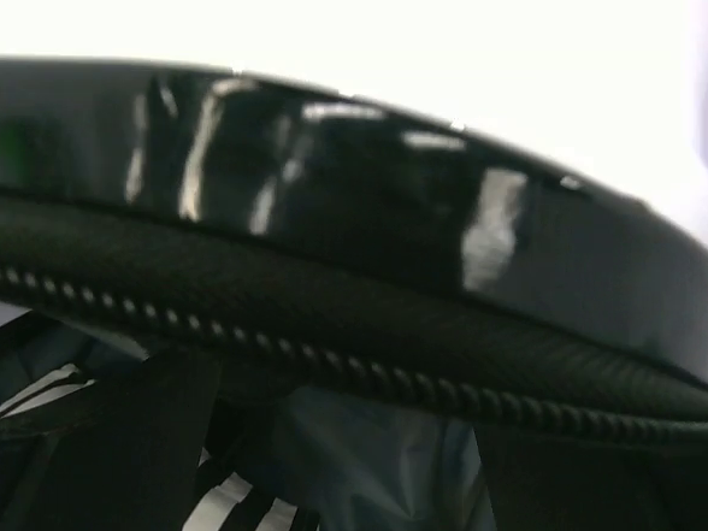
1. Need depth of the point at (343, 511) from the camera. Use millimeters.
352 millimeters
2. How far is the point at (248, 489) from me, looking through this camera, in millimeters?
321 millimeters
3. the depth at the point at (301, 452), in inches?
14.6 inches
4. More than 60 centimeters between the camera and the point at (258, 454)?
no
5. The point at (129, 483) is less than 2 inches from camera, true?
no
